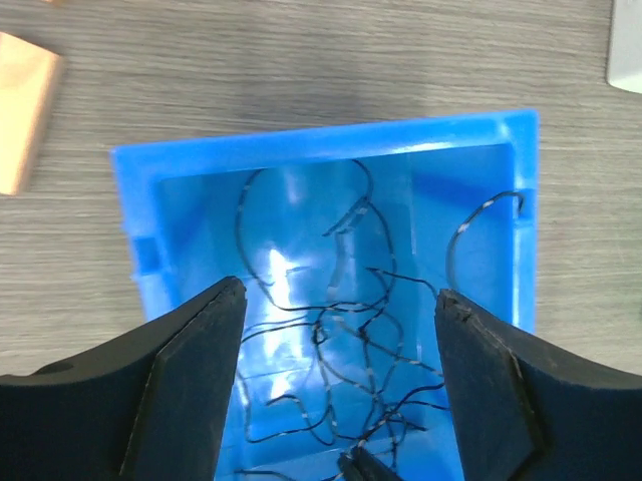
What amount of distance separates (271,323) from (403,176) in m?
0.124

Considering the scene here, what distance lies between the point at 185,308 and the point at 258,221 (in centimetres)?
14.9

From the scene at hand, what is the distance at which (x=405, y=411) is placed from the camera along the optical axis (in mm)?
309

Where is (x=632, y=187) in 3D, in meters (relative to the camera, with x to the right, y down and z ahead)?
(0.226, -0.038, 0.299)

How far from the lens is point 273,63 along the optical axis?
24.6 cm

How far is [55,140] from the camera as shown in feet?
0.786

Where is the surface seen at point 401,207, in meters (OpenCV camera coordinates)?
(0.051, -0.021, 0.272)

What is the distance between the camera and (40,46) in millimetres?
229

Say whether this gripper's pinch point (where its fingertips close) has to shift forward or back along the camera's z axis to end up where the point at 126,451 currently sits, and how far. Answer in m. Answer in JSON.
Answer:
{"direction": "back", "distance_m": 0.078}

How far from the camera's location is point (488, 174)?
179mm

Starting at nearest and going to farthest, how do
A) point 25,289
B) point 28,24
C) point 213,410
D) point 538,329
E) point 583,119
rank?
1. point 213,410
2. point 28,24
3. point 25,289
4. point 583,119
5. point 538,329

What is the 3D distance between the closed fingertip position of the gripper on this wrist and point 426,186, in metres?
0.123

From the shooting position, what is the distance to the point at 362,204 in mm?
268

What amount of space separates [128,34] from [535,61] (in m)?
0.240

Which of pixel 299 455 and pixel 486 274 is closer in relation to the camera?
pixel 486 274

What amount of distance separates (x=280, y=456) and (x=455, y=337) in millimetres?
231

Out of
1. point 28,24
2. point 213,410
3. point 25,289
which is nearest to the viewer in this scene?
point 213,410

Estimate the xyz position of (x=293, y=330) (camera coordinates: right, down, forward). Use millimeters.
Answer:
(-17, 58, 281)

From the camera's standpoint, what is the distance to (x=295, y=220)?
0.265 metres

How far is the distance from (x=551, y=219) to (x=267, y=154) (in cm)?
23.1

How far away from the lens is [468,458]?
104 millimetres

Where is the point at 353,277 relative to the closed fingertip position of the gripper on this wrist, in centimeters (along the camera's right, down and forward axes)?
(1.5, 0.5, 12.9)

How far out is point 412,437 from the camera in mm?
312

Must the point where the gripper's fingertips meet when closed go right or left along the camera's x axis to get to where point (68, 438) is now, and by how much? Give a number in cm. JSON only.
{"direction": "left", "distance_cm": 3.9}

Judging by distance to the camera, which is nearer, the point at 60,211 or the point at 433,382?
the point at 60,211

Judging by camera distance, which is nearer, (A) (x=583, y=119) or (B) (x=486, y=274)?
(B) (x=486, y=274)

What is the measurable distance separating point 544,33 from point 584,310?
20.0 cm
